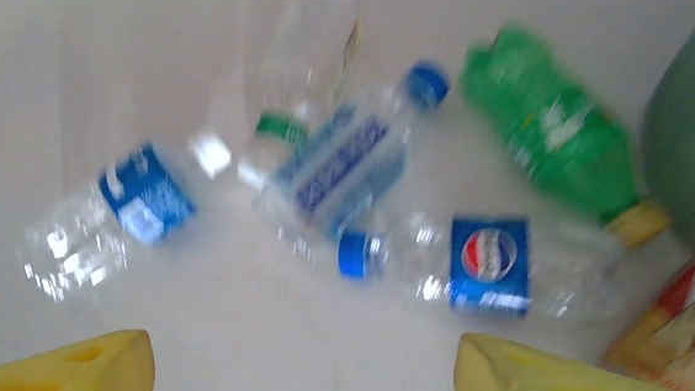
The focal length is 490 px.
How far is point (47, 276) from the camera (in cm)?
38.7
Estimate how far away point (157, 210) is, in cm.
33.3
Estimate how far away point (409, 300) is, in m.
0.318
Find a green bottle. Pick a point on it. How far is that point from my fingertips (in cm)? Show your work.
Where the fingertips would meet: at (305, 355), depth ≈ 9.4 cm
Green bottle: at (562, 138), depth ≈ 28.3 cm
Ahead = object depth - fingertip depth = 28.3 - 9.4 = 18.9 cm
Right of the fingertips ≈ 15.4 cm
Down from the fingertips ≈ -5.9 cm
Distance = √(ahead² + right² + down²) = √(18.9² + 15.4² + (-5.9)²) = 25.1 cm
